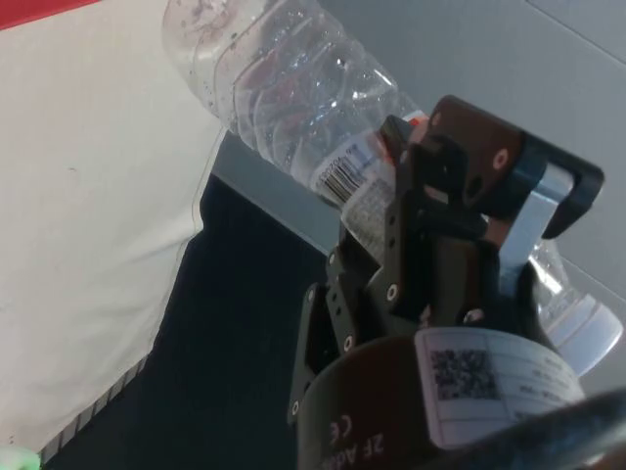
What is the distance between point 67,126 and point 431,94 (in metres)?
0.858

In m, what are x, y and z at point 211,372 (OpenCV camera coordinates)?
(-0.212, 0.260, 1.228)

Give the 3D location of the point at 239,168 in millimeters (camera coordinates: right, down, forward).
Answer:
(-189, -193, 1486)

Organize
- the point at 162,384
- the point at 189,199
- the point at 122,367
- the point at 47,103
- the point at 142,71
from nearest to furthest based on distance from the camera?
the point at 47,103 < the point at 142,71 < the point at 189,199 < the point at 122,367 < the point at 162,384

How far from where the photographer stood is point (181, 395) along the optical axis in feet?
3.918

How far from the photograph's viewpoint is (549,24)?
1.030 meters

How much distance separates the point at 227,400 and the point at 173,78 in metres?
0.769

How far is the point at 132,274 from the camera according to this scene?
84.6 centimetres

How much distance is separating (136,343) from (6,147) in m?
0.647

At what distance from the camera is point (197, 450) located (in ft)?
3.804

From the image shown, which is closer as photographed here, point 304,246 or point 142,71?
point 142,71

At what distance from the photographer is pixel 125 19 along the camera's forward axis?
49.6 centimetres

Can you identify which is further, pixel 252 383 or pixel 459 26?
pixel 252 383

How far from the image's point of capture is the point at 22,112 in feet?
1.491

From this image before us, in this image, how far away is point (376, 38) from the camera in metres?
1.208

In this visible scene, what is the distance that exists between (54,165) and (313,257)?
966mm

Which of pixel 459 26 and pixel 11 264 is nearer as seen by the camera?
pixel 11 264

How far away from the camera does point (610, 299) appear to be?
4.161 feet

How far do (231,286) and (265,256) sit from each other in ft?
0.438

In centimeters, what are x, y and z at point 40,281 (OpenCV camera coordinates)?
(-29.0, 3.7, 63.4)

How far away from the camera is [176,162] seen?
29.37 inches

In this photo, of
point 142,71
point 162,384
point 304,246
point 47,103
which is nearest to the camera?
point 47,103

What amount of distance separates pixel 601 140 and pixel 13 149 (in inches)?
38.85
